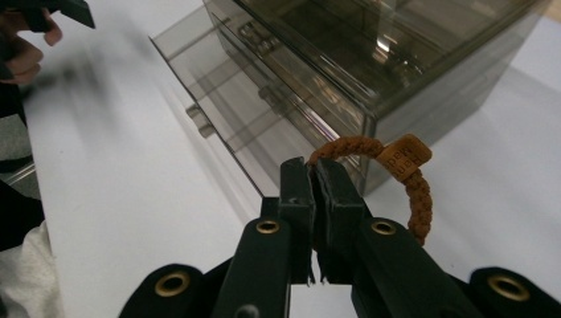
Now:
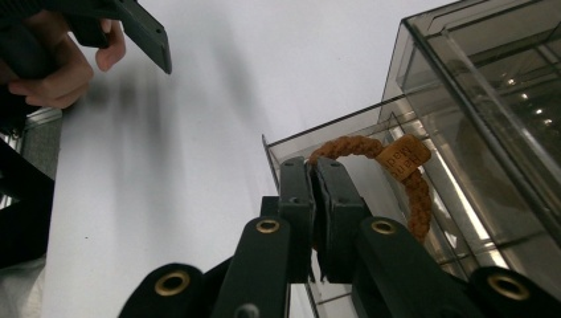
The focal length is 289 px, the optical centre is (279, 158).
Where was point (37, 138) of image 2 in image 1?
out of view
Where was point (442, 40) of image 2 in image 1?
out of view
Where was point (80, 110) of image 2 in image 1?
[35, 93]
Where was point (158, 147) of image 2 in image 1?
[99, 93]
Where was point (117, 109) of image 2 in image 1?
[64, 83]
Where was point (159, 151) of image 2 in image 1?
[100, 95]
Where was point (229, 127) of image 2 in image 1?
[143, 68]
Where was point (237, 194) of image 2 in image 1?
[155, 96]
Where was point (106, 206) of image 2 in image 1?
[71, 132]
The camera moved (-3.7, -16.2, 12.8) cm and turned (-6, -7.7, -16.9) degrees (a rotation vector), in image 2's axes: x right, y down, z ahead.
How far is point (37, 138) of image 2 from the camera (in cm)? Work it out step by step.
Same point in image 1: out of view, so can't triangulate
Depth ~ 115.7 cm
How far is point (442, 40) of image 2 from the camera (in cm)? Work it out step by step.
Same point in image 1: out of view, so can't triangulate
Depth ~ 10.3 cm
